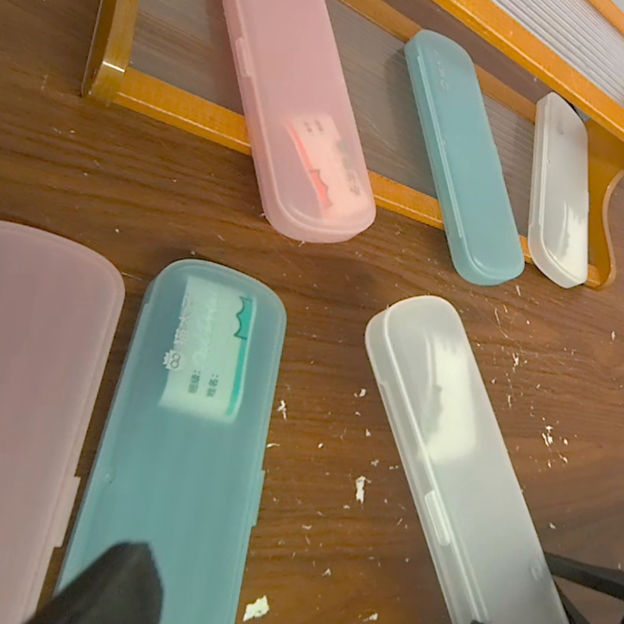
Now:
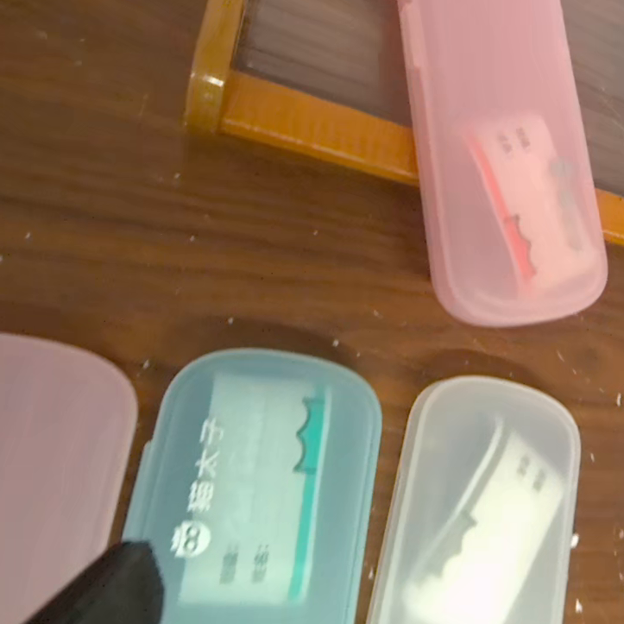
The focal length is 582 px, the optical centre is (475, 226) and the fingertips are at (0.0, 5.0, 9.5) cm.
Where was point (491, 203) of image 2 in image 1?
[301, 161]
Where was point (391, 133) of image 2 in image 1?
[230, 117]
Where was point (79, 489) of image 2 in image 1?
[90, 322]
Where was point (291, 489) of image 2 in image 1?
[232, 346]
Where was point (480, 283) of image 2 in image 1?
[297, 206]
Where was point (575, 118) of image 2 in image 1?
[350, 120]
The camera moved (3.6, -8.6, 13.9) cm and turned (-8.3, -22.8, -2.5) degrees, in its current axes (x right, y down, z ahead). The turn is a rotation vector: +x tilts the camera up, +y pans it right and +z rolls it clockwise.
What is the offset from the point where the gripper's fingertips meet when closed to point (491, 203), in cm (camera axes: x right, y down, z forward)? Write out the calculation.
Match in image 1: (301, 161)
Lens distortion: small
With the camera's turn undone = (301, 161) rotated by (8.3, 22.8, 2.5) degrees = (541, 74)
Parallax in y = 74 − 203 = -129 px
Pixels from centre = 74 − 226 = -152 px
Depth = (focal length × move down − pixels from centre × move ahead) ÷ parallax = (582 × (-8.6) − (-152) × 13.9) ÷ (-129) = (-5005.2 − (-2112.8)) ÷ (-129) = -2892.4 ÷ (-129) = 22.4 cm
Right of the camera = (x − centre x) × depth ÷ focal length = (491 − 475) × 22.4 ÷ 582 = 0.6 cm
Down from the camera = (y − centre y) × depth ÷ focal length = (203 − 226) × 22.4 ÷ 582 = -0.9 cm
Offset = (right, down, depth) − fingertips = (0.6, -0.9, 22.4) − (0.0, 5.0, 9.5) = (0.6, -5.9, 12.9) cm
Between the fingers? no
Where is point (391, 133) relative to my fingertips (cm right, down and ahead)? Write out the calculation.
Match in image 1: (230, 117)
Lens distortion: small
With the camera's turn undone = (230, 117) rotated by (8.3, 22.8, 2.5) degrees = (477, 33)
Parallax in y = 33 − 133 = -100 px
Pixels from centre = 33 − 226 = -193 px
Depth = (focal length × move down − pixels from centre × move ahead) ÷ parallax = (582 × (-8.6) − (-193) × 13.9) ÷ (-100) = (-5005.2 − (-2682.7)) ÷ (-100) = -2322.5 ÷ (-100) = 23.2 cm
Right of the camera ≈ -3.4 cm
Down from the camera ≈ -3.5 cm
Offset = (right, down, depth) − fingertips = (-3.4, -3.5, 23.2) − (0.0, 5.0, 9.5) = (-3.4, -8.5, 13.7) cm
Between the fingers? no
